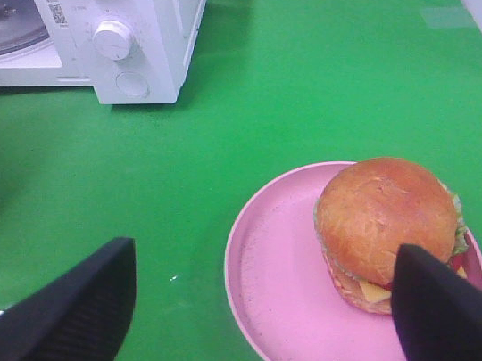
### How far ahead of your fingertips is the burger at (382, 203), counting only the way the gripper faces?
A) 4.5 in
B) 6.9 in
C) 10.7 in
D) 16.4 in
B

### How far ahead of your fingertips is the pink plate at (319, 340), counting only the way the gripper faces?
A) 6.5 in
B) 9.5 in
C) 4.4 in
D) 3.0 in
A

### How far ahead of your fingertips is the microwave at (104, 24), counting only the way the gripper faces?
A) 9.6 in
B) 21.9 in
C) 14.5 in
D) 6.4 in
C

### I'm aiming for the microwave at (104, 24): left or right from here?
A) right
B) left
B

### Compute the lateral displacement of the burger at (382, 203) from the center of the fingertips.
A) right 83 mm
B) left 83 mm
A

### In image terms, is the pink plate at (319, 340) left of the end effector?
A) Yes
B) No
B

